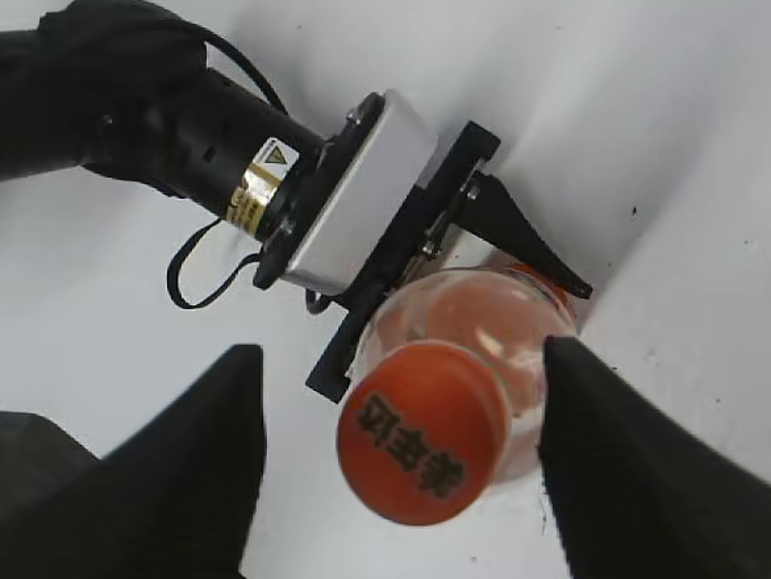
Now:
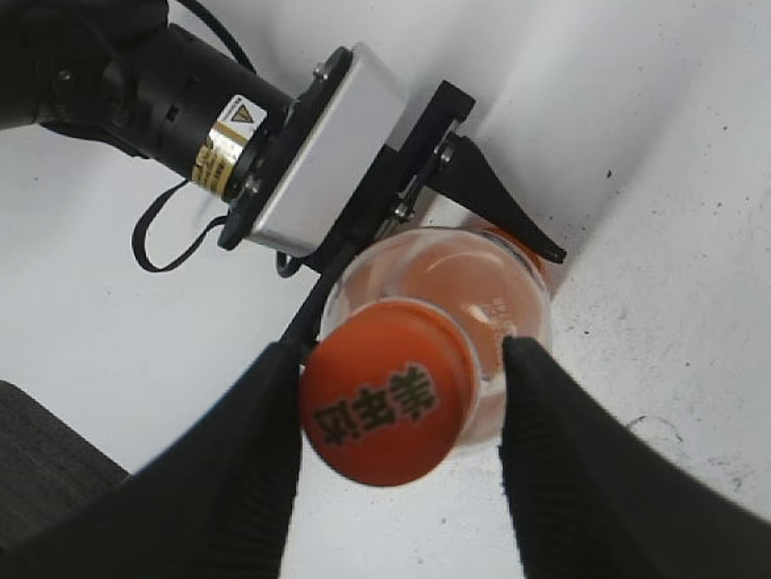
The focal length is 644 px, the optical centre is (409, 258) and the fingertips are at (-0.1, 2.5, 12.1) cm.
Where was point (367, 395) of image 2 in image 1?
[400, 438]
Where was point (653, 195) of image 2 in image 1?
[678, 232]
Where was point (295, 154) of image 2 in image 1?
[328, 196]
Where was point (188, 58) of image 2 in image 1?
[225, 102]
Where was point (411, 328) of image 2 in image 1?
[442, 369]
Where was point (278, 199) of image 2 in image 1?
[311, 240]
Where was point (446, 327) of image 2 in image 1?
[477, 368]
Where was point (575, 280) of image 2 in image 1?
[602, 316]
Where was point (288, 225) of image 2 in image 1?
[321, 265]
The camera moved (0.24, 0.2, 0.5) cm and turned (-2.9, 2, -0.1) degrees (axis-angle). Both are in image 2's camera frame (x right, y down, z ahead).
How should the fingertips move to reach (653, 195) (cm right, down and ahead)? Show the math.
Same point in image 1: (678, 232)
Lens distortion: small
Without the rotation = (678, 232) rotated by (2.9, -2, 0.1) degrees = (653, 200)
Parallax in y = 200 - 195 = 5 px, too small to triangulate
Depth by eye ~ 32.1 cm
Right of the camera = (x - centre x) * depth / focal length = (653 - 409) * 32.1 / 644 = 12.2 cm
Down from the camera = (y - centre y) * depth / focal length = (195 - 258) * 32.1 / 644 = -3.1 cm
Offset = (right, down, depth) - fingertips = (12.2, -3.1, 32.1) - (-0.1, 2.5, 12.1) = (12.3, -5.6, 20.0) cm
Is that point where the fingertips would close? no
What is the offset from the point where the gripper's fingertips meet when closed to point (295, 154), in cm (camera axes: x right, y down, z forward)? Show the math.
Same point in image 1: (328, 196)
Lens distortion: small
Without the rotation = (328, 196) rotated by (2.9, -2, 0.1) degrees = (305, 162)
Parallax in x = 305 - 295 = 10 px
Pixels from centre = 305 - 409 = -104 px
Depth = (focal length * move right - pixels from centre * move ahead) / parallax = (644 * 0.24 - (-104) * 0.5) / 10 = (154.56 - (-52)) / 10 = 206.56 / 10 = 20.7 cm
Right of the camera = (x - centre x) * depth / focal length = (295 - 409) * 20.7 / 644 = -3.7 cm
Down from the camera = (y - centre y) * depth / focal length = (154 - 258) * 20.7 / 644 = -3.3 cm
Offset = (right, down, depth) - fingertips = (-3.7, -3.3, 20.7) - (-0.1, 2.5, 12.1) = (-3.6, -5.8, 8.6) cm
Is that point where the fingertips would close? no
